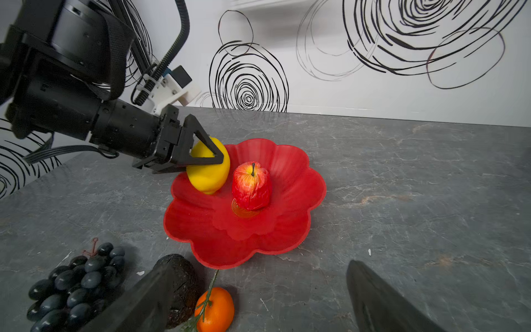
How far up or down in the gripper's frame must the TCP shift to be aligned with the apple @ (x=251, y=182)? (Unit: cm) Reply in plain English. The up/down move of the end effector in its own frame that lines it up with the apple @ (x=251, y=182) is 6.0 cm down.
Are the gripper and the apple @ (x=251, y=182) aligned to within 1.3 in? no
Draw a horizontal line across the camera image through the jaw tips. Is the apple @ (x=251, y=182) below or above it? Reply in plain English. The apple @ (x=251, y=182) appears above the jaw tips in the camera image.
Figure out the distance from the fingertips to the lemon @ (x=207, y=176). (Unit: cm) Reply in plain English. Measured at the fingertips, my distance to the lemon @ (x=207, y=176) is 20.9 cm.
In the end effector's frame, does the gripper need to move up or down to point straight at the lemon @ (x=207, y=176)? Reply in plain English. In gripper coordinates, pointing straight at the lemon @ (x=207, y=176) requires the gripper to move down.
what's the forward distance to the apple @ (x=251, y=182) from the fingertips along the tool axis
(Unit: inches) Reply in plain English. Projected onto the approach axis, the distance from the fingertips to the apple @ (x=251, y=182) comes to 6.9 in.
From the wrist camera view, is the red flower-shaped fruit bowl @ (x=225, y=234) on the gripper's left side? yes
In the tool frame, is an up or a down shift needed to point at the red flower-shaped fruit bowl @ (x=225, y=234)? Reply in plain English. In the gripper's own frame, the vertical direction toward the red flower-shaped fruit bowl @ (x=225, y=234) is down.
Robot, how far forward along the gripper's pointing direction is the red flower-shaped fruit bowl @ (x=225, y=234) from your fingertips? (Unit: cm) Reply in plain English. Counting only the direction the gripper points, the red flower-shaped fruit bowl @ (x=225, y=234) is ahead of the jaw tips by 15.5 cm.
